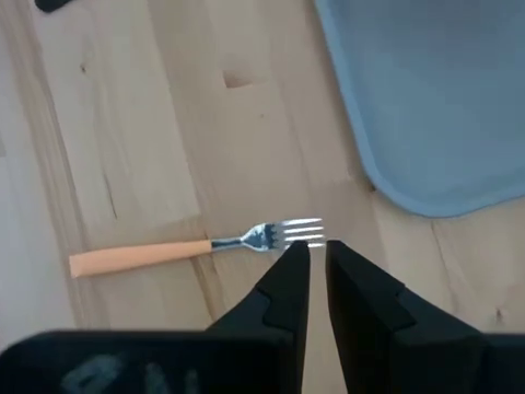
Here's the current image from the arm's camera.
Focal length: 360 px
Which side of the gripper, from the camera's view, would an incorrect description put the thin handle @ x=118, y=258 on, right or left?
Right
In a horizontally flipped print of this photo, which half, left or right, should you tell a friend to check for the tray @ x=482, y=124?
Left
Would shifting the fork @ x=267, y=236 to the right, in the camera's view, reduce its clearance from the thin handle @ x=118, y=258?
No
